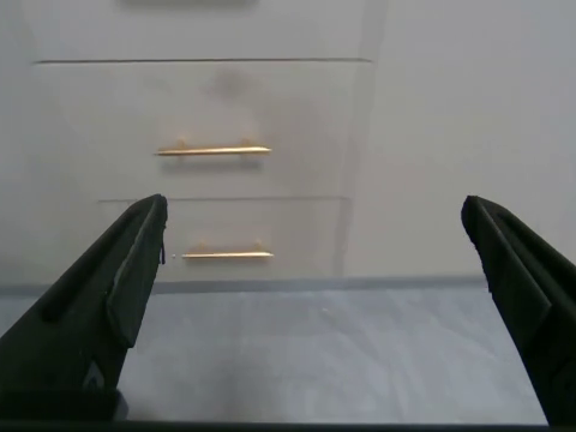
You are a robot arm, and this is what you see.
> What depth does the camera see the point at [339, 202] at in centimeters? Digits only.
66.6
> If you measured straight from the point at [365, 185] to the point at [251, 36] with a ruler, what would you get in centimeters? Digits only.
29.3
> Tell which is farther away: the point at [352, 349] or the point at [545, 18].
point at [352, 349]
